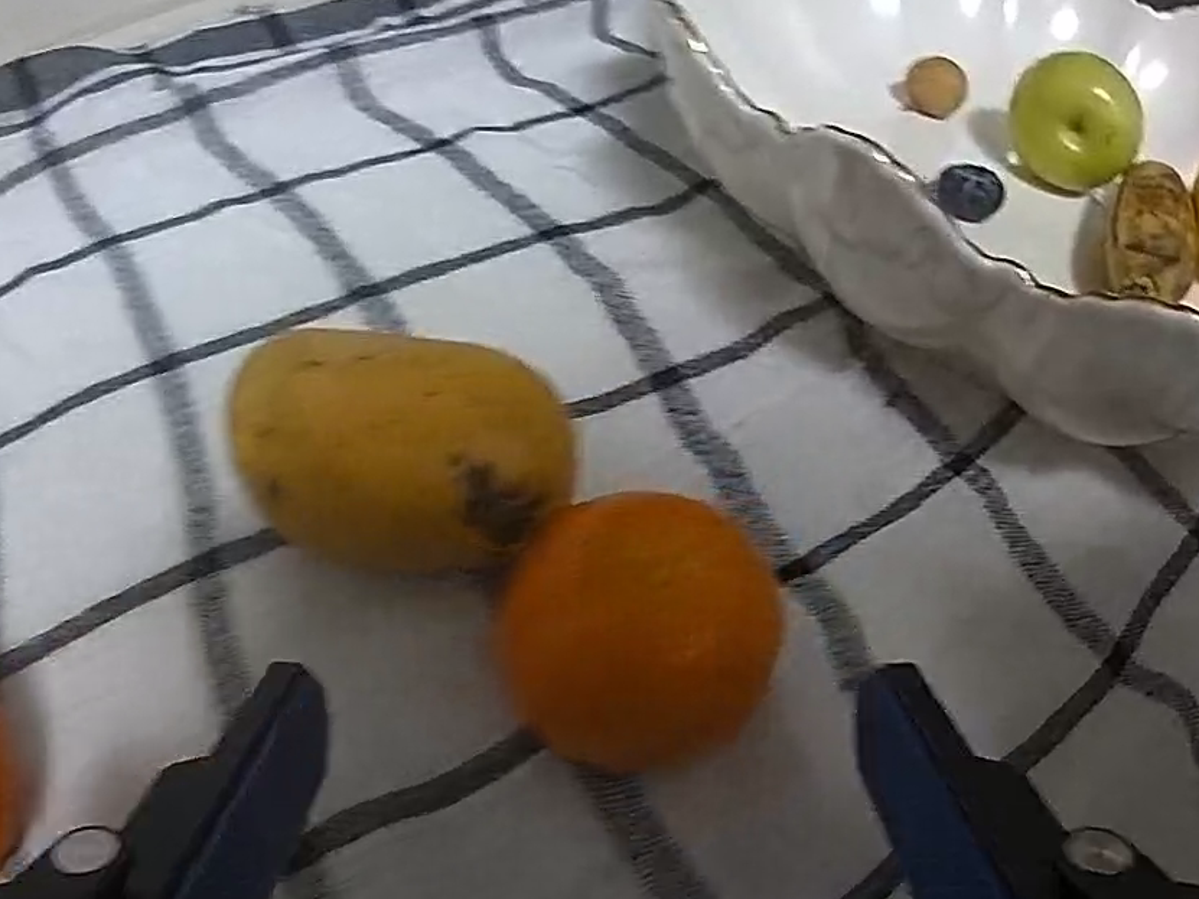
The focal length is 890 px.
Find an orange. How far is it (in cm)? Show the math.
Pixel: (637, 619)
Endpoints: (500, 665), (778, 595)
Span in the image = √((778 - 500)² + (665 - 595)²) = 287 px
Physical span ≈ 4.5 cm
Depth = focal length · physical span / span in the image = 890 · 4.5 / 287 = 14.0 cm
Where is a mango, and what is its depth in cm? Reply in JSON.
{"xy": [411, 456], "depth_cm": 14.3}
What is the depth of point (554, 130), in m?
0.28
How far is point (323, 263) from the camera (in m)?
0.23
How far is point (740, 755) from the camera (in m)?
0.15
